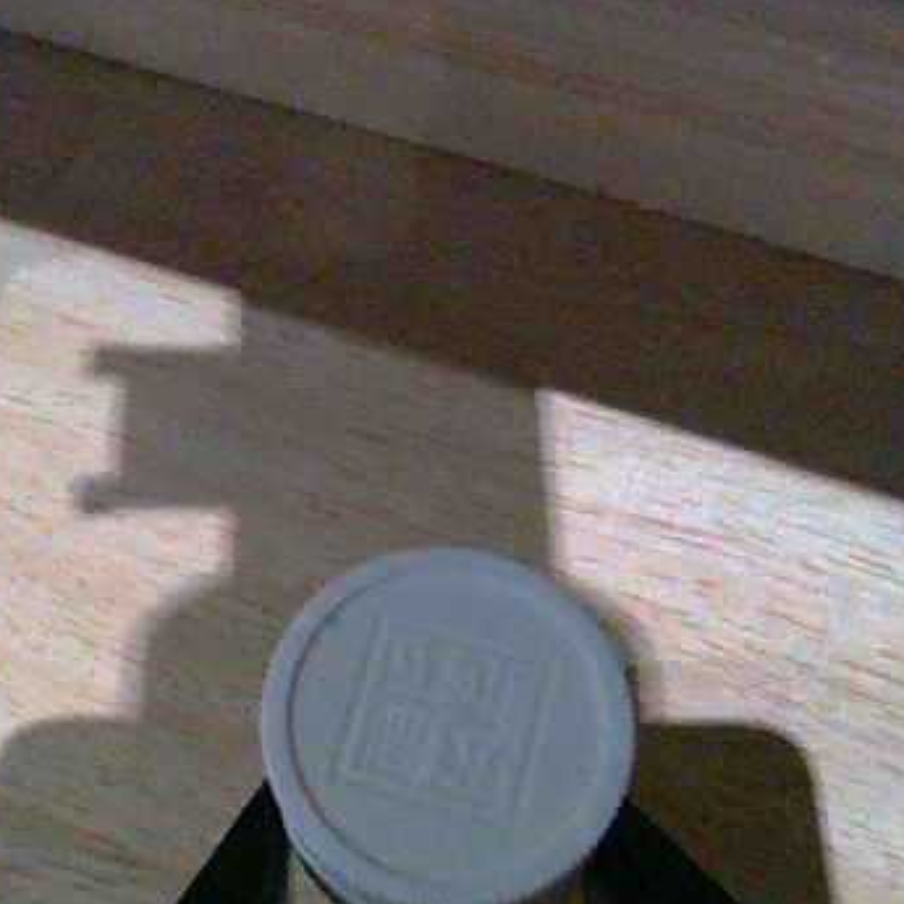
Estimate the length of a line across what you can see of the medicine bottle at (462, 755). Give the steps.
True size ≈ 2.9 cm
Opposite edges: (309, 602), (576, 869)
Size in the image = sqrt((576 - 309)^2 + (869 - 602)^2) = 378 px
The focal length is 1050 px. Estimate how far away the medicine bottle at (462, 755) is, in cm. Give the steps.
Distance = focal length * true size / size in the image = 1050 * 2.9 / 378 = 8.1 cm
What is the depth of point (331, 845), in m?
0.077
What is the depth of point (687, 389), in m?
0.152
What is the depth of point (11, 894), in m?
0.127
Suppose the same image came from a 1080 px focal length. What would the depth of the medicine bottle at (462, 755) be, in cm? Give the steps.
Distance = focal length * true size / size in the image = 1080 * 2.9 / 378 = 8.3 cm
